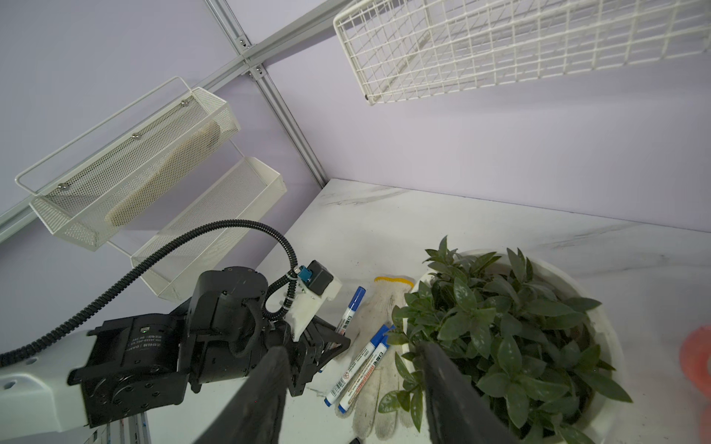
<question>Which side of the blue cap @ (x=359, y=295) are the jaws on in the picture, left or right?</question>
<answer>left</answer>
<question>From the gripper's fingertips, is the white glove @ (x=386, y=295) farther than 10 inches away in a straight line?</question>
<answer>yes</answer>
